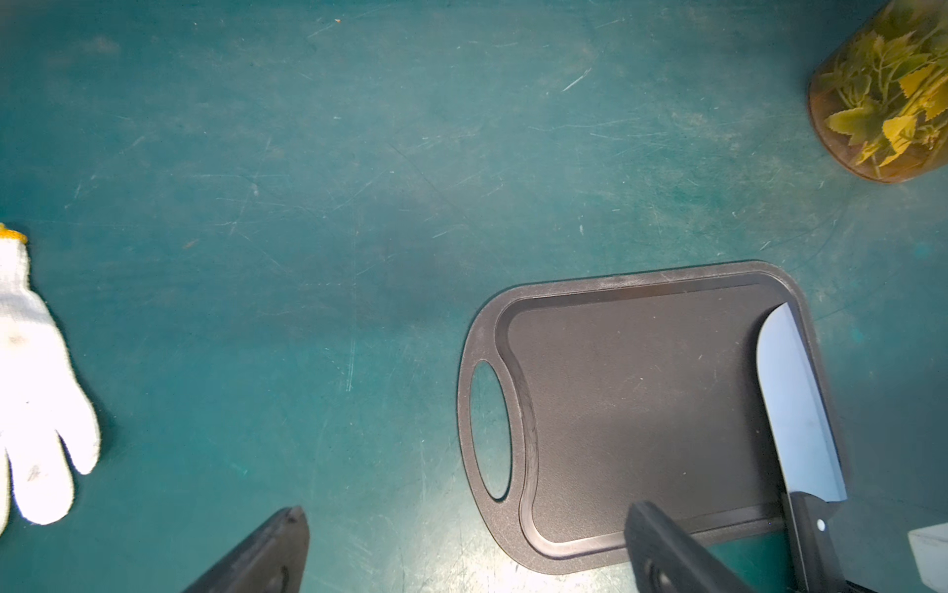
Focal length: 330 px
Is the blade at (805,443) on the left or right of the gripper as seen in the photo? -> right
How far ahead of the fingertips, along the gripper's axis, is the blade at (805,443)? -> 0.135 meters
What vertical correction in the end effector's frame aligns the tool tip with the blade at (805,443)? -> down: 0.123 meters
